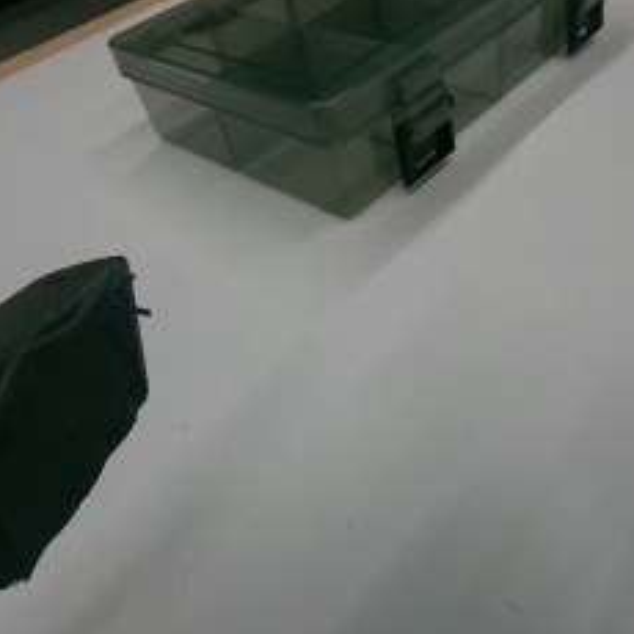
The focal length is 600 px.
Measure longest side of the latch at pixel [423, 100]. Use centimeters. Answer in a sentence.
The maximum extent of the latch at pixel [423, 100] is roughly 3.9 cm.

